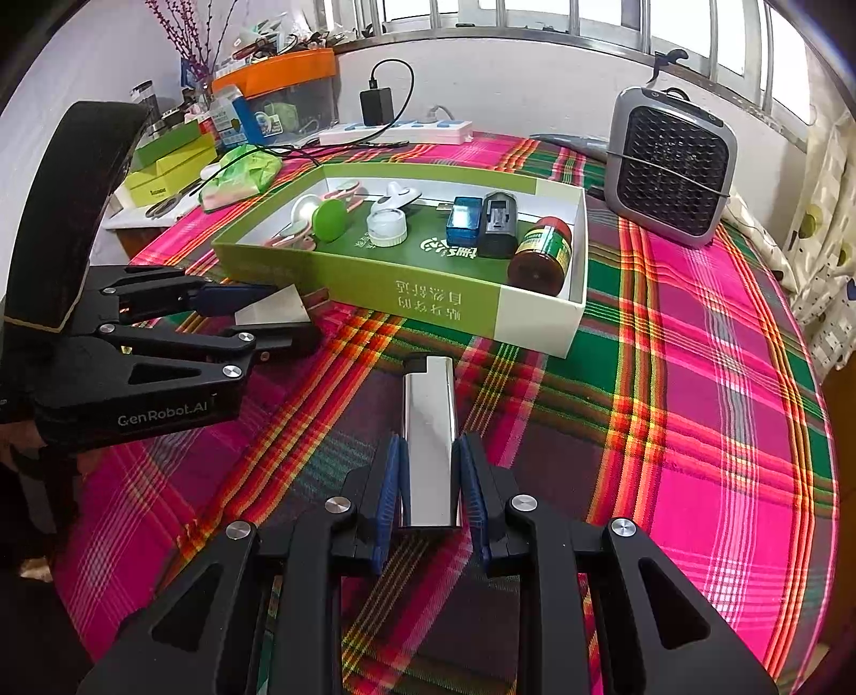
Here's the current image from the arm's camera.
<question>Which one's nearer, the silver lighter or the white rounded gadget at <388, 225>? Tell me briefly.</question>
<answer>Should be the silver lighter.</answer>
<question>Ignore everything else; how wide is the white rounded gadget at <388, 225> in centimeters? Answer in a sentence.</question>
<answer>I'd say 2.6 cm.</answer>
